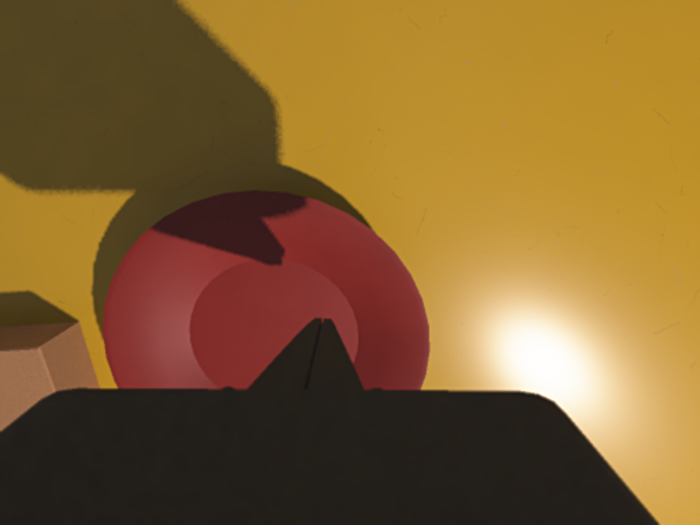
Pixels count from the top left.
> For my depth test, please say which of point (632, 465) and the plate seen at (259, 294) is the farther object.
point (632, 465)
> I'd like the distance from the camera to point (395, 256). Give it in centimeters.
16.0
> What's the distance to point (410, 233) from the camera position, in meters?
0.176
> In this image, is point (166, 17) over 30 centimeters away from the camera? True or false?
False
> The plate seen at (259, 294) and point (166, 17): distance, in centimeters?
12.6
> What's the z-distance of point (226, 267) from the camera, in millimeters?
175
